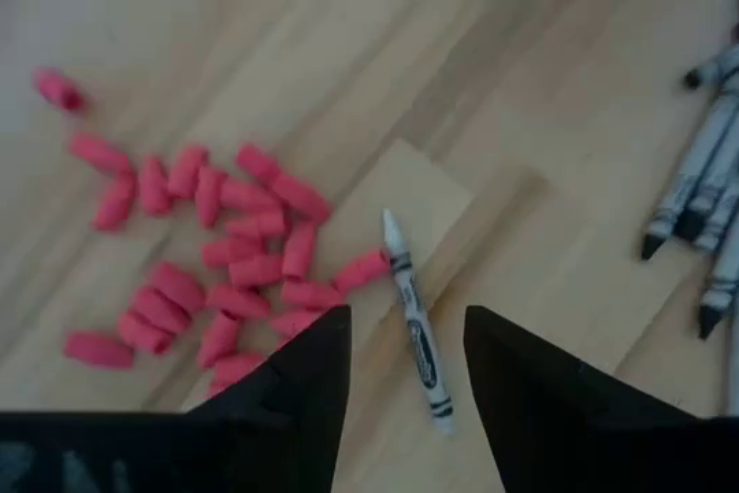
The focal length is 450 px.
Operator: Based on the image, should the gripper go left or right to retreat from the grey crayon at [721, 111]?
Robot: Left
Operator: To align with the stationary gripper, must the grey-white crayon at [716, 300] move right? Answer yes or no.
Robot: No
Operator: The grey-white crayon at [716, 300] remains still. In the picture, must the grey crayon at [721, 111] travel down or up to get to it?
Robot: Down
Operator: would the gripper's fingertips end up beyond the grey-white crayon at [716, 300] after going 4 inches forward? Answer yes or no.
Robot: Yes
